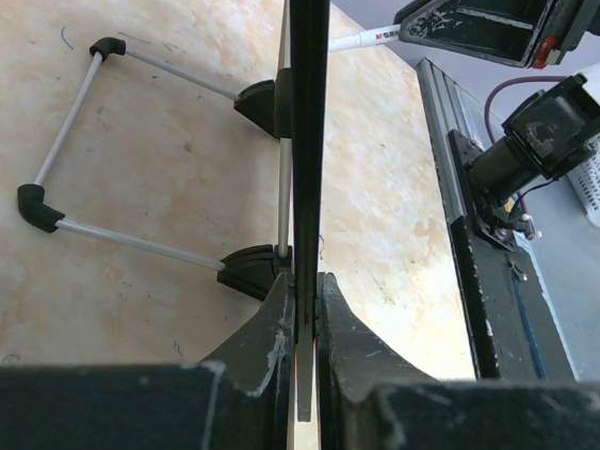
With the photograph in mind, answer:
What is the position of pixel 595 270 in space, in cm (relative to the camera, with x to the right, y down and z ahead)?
(44.1, 6.8, 67.6)

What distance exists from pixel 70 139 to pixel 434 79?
1.971 feet

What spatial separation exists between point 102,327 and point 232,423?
18.2 cm

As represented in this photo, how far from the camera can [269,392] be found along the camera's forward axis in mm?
61

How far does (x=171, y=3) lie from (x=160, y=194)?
0.21 m

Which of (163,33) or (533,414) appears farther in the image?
(163,33)

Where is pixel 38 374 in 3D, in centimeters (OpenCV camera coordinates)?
(-2.0, 1.1, 3.5)

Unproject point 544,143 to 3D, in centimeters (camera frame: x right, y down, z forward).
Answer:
(25.5, -8.5, 47.6)

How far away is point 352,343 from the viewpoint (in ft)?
0.30

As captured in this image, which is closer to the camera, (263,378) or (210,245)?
(263,378)

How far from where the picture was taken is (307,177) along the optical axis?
0.09m

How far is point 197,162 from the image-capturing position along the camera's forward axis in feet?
0.99

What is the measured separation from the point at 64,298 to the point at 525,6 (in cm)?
29.9

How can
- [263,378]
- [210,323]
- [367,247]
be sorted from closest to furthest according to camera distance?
[263,378] < [210,323] < [367,247]

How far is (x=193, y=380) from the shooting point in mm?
35

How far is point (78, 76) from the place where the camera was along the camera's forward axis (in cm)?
28.3

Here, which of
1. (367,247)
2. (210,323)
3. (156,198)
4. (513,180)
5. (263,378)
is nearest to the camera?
(263,378)

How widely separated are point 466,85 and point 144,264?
2.351 feet

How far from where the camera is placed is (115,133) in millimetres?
274

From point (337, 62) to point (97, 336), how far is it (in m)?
0.44

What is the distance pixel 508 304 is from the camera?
435 mm

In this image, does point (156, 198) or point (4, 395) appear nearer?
point (4, 395)

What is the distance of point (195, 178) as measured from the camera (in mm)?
293
